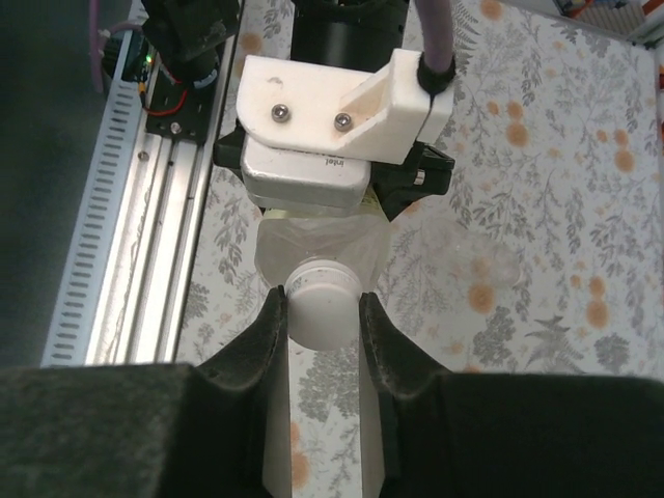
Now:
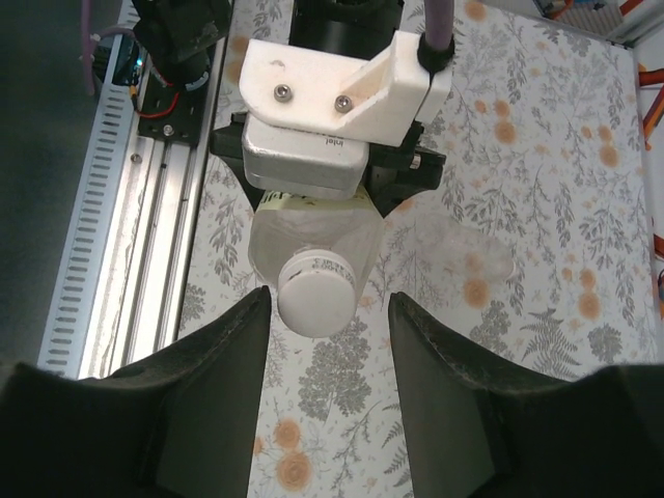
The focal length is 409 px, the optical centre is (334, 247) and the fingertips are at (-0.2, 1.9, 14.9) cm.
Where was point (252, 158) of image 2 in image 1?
[251, 181]
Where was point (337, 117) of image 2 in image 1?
[337, 137]
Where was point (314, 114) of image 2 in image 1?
[313, 134]
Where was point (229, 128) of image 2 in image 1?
[233, 134]
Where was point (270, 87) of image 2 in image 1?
[267, 107]
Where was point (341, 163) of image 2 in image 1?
[342, 184]
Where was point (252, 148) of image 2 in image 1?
[251, 172]
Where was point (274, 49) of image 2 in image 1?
[271, 65]
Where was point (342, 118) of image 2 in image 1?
[342, 138]
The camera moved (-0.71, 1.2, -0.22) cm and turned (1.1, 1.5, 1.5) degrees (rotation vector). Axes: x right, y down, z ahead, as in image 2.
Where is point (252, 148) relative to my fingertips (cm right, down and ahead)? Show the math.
Match in image 1: (251, 172)
Lens distortion: small
With the camera's turn undone = (251, 172) rotated by (-1.1, -1.5, -1.5) degrees = (238, 182)
Parallax in y = 182 − 148 = 34 px
Pixels from centre = 182 − 247 = -65 px
Depth = (focal length × move down − pixels from centre × move ahead) / parallax = (409 × 1.2 − (-65) × (-0.22)) / 34 = (490.8 − 14.3) / 34 = 476.5 / 34 = 14.0 cm
Right of the camera = (x − centre x) × depth / focal length = (252 − 334) × 14.0 / 409 = -2.8 cm
Down from the camera = (y − centre y) × depth / focal length = (148 − 247) × 14.0 / 409 = -3.4 cm
Offset = (right, down, depth) − fingertips = (-2.8, -3.4, 14.0) − (-0.2, 1.9, 14.9) = (-2.6, -5.3, -0.9) cm
Between the fingers? no
